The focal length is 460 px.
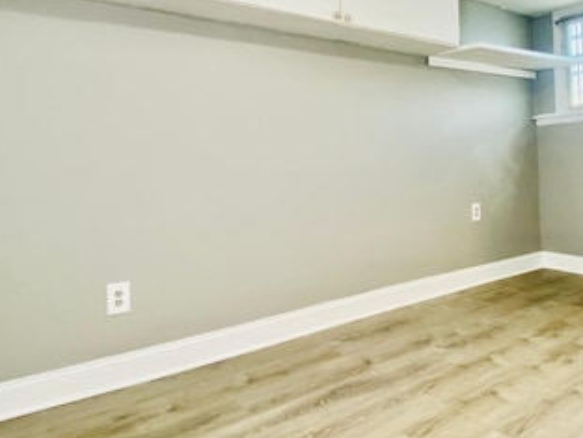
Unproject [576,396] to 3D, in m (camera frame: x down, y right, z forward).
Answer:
(0.67, 1.10, 1.67)

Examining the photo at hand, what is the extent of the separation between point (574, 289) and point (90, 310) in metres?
2.88

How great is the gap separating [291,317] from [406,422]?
1.01m

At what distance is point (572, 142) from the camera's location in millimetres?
3258

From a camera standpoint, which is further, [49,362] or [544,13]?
[544,13]

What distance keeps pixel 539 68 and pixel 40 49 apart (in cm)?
317

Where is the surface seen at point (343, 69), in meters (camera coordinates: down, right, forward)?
(-0.89, 0.32, 2.59)

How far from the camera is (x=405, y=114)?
284 cm

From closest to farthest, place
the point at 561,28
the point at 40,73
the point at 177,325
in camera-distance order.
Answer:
the point at 40,73
the point at 177,325
the point at 561,28

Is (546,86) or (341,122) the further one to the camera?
(546,86)

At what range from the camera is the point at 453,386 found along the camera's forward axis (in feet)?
6.12

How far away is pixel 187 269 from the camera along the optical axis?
232cm

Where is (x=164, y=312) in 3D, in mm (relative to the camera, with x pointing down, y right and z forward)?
(394, -531, 2286)

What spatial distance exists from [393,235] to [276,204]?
84 centimetres

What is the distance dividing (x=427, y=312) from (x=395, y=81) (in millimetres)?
1455

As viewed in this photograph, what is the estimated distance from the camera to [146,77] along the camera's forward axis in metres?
2.14

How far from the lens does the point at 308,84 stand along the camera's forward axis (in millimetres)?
2502

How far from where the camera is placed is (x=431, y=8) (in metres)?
2.45

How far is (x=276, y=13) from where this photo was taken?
6.83 feet

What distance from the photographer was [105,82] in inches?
81.6

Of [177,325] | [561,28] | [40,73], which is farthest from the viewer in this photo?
[561,28]

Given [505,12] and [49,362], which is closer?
[49,362]

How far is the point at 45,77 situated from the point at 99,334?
1073 mm
